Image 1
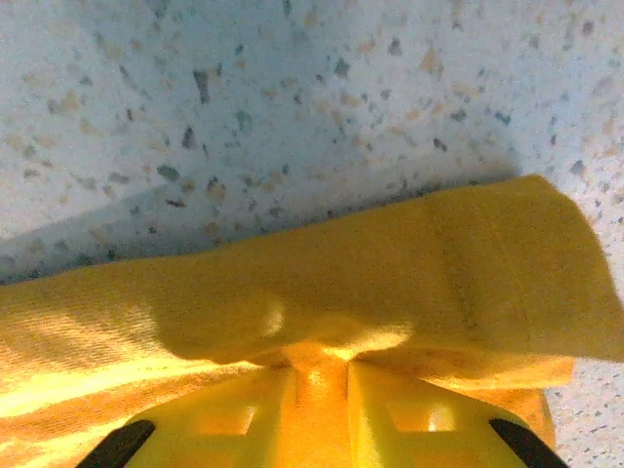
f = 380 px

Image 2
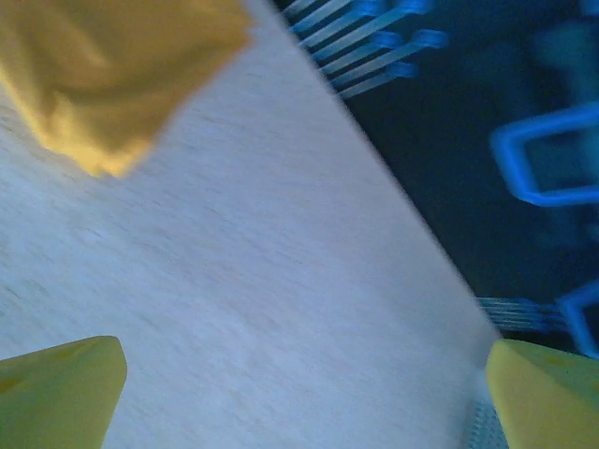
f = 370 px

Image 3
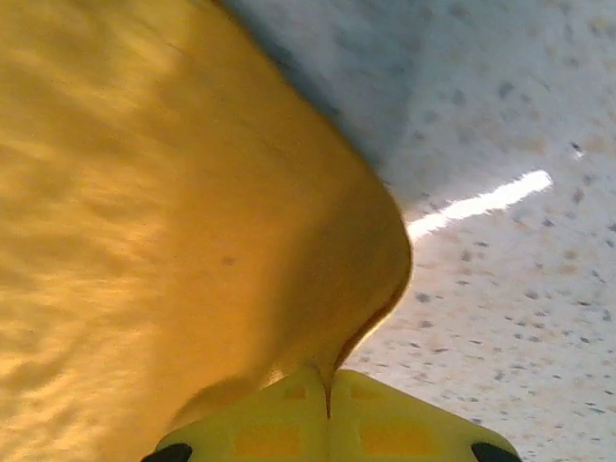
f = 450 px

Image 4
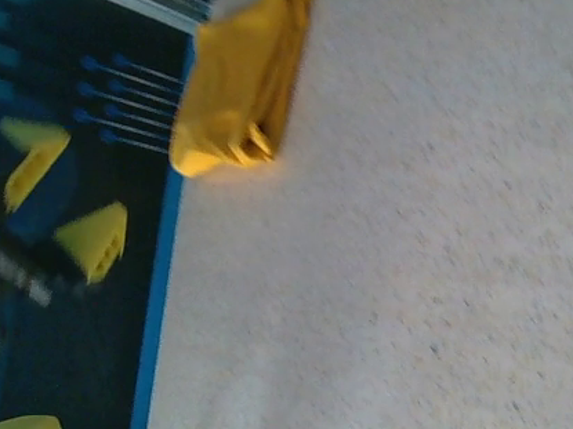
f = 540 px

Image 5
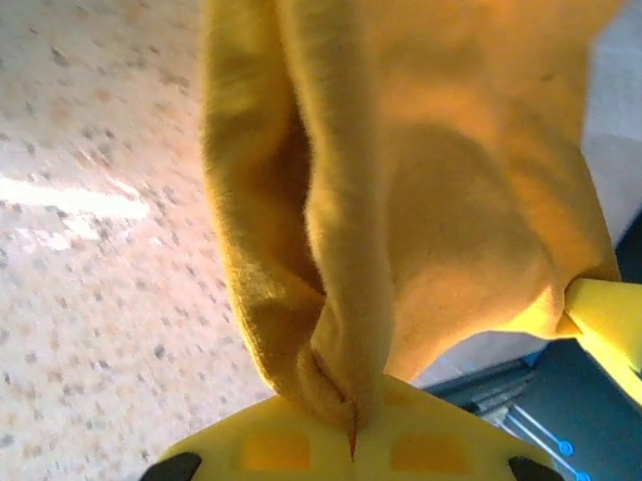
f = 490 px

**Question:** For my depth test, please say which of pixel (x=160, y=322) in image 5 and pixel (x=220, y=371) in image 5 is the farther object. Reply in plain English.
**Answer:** As for pixel (x=160, y=322) in image 5 and pixel (x=220, y=371) in image 5, the farther away is pixel (x=220, y=371) in image 5.

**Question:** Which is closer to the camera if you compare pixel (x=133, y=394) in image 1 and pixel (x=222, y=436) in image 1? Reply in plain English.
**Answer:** Measured from the camera, the closer of pixel (x=133, y=394) in image 1 and pixel (x=222, y=436) in image 1 is pixel (x=222, y=436) in image 1.

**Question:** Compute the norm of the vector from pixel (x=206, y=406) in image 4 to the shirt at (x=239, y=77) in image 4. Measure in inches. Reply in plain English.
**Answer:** The Euclidean distance from pixel (x=206, y=406) in image 4 to the shirt at (x=239, y=77) in image 4 measures 14.7 inches.

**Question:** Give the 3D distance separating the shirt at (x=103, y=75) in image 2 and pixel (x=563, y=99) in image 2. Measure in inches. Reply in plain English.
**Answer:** The real-world distance between the shirt at (x=103, y=75) in image 2 and pixel (x=563, y=99) in image 2 is approximately 15.6 inches.

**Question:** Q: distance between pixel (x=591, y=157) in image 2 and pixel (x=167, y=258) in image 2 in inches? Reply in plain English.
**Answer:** The vector from pixel (x=591, y=157) in image 2 to pixel (x=167, y=258) in image 2 has a length of 17.2 inches.

